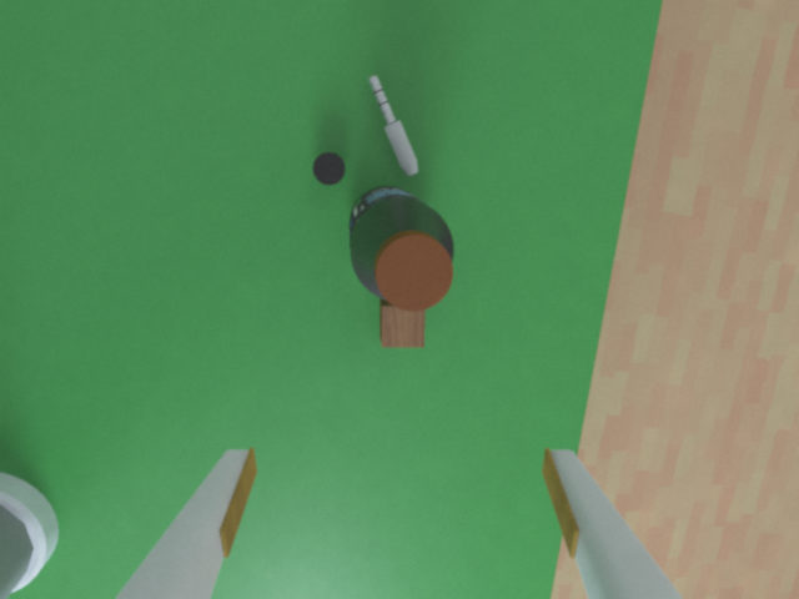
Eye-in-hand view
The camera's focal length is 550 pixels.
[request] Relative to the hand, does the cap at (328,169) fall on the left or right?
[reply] left
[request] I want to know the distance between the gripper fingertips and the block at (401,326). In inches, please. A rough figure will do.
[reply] roughly 8 inches
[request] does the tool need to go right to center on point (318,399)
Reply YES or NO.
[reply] NO
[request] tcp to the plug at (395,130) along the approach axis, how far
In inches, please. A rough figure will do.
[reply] roughly 9 inches
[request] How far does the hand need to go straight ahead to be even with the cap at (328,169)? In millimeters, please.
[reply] roughly 213 millimeters
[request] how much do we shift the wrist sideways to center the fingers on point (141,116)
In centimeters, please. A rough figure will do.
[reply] left: 16 centimeters
